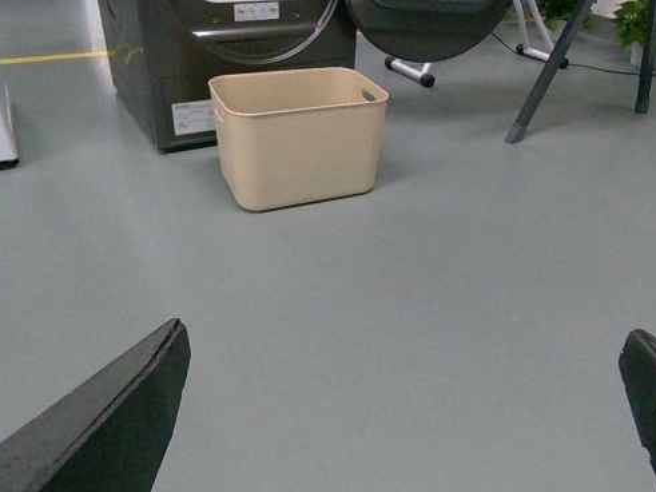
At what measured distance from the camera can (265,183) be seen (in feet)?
3.837

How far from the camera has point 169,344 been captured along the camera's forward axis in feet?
0.306

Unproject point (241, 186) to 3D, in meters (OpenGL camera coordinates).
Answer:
(-0.189, 0.130, -1.177)

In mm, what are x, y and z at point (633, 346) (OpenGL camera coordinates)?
(56, -18, -94)

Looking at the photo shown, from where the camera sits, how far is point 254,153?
112.4 cm

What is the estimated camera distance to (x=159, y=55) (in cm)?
124.1

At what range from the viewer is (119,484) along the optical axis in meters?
0.080

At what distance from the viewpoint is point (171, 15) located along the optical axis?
1.209 metres

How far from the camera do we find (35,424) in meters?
0.073

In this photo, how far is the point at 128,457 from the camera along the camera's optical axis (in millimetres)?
82

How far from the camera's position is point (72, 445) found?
0.226 feet
